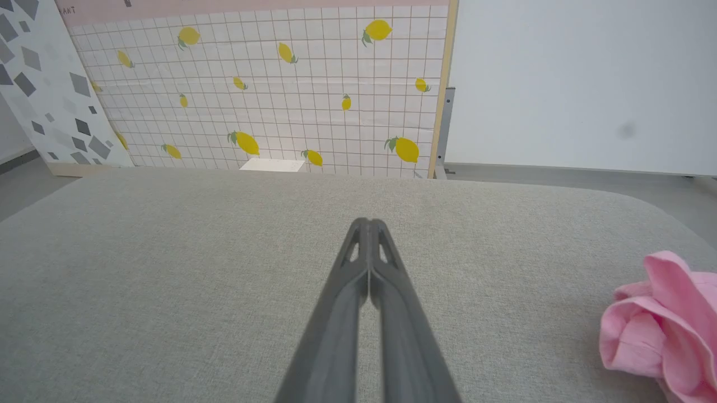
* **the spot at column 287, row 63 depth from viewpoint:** 78.8 cm
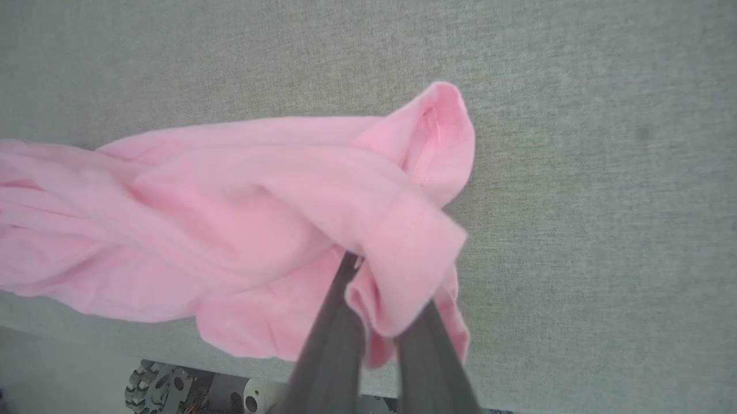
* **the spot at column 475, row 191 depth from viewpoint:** 12.5 cm
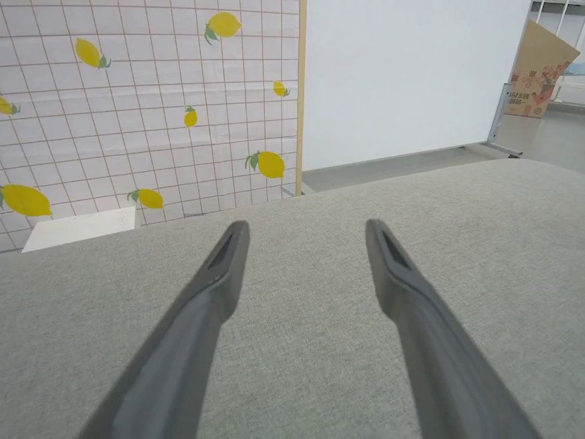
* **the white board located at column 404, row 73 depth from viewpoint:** 103.3 cm
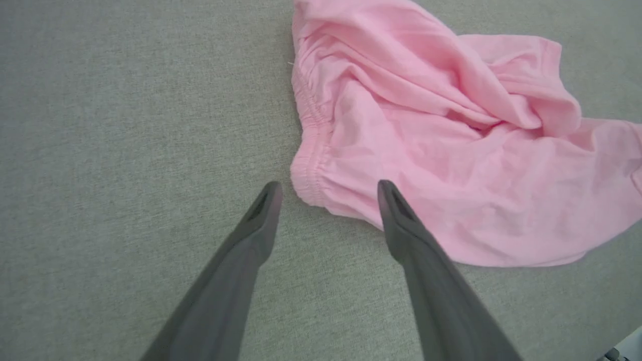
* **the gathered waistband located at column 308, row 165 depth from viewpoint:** 14.7 cm
